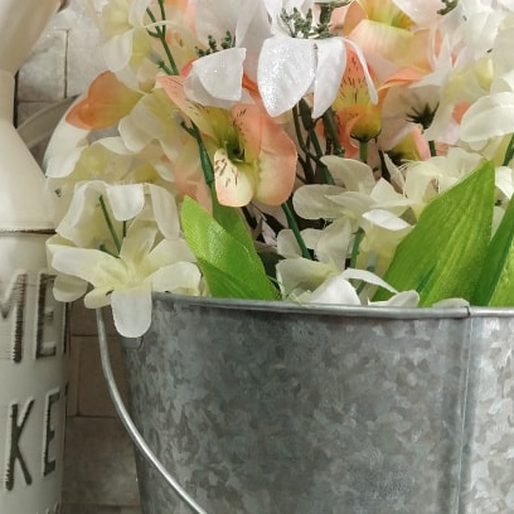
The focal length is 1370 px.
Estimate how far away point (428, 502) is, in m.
0.507
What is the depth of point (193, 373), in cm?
53.4
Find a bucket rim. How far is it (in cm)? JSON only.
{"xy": [391, 311], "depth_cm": 49.4}
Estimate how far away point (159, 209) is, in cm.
55.4
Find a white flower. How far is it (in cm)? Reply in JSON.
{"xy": [122, 251], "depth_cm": 55.1}
